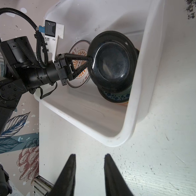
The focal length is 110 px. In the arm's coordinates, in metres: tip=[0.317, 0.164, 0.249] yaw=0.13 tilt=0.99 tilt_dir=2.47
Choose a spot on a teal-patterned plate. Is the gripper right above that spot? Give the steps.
Teal-patterned plate: at (115, 97)
Spot straight below the gripper: (163, 132)
Error right in the image ≈ -0.104 m
Error up in the image ≈ 0.085 m
Image right, in the arm's axes = (cos(yaw), sin(yaw)) = (cos(0.13), sin(0.13)) = (0.992, 0.130)
Image up, in the arm's axes = (-sin(yaw), cos(yaw)) = (-0.130, 0.992)
Move = error right · image right + error up · image up = -0.104 · (0.992, 0.130) + 0.085 · (-0.130, 0.992) = (-0.114, 0.071) m
Target = tip + move = (0.317, 0.164) + (-0.114, 0.071) = (0.203, 0.235) m
Length of the move = √((-0.114)² + 0.071²) = 0.134 m
Lined up (within 0.02 m)? 0.134 ≥ 0.02, so no
